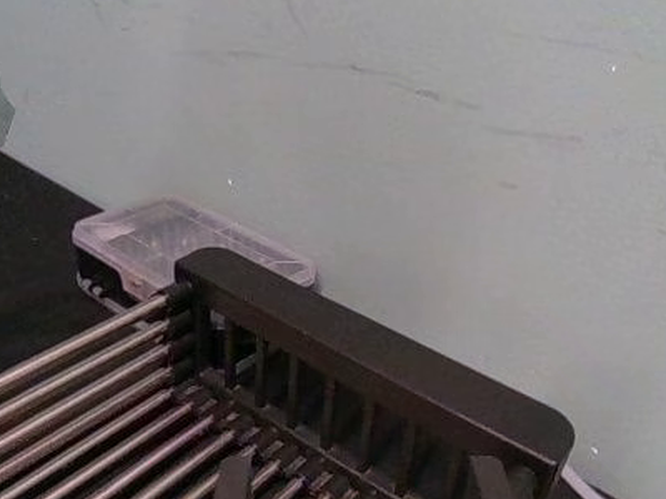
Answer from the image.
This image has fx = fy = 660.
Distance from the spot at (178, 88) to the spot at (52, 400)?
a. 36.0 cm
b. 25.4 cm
b. 25.4 cm
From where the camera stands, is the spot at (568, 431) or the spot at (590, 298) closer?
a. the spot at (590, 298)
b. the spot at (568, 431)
b. the spot at (568, 431)
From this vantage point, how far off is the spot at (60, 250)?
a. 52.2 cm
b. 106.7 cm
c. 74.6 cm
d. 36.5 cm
a. 52.2 cm
